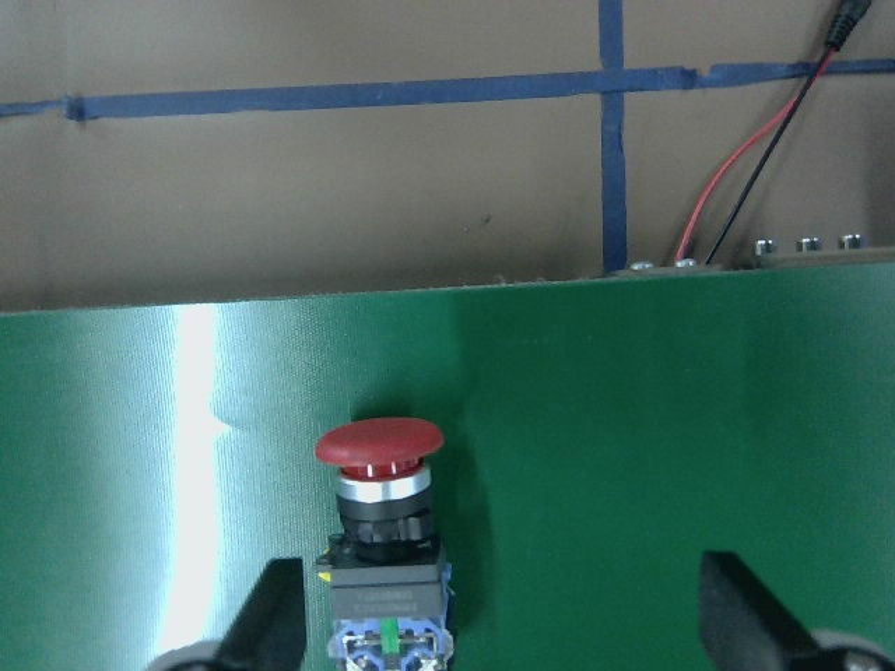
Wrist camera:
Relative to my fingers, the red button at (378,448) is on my left.
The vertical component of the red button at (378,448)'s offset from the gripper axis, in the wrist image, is 2 cm up.
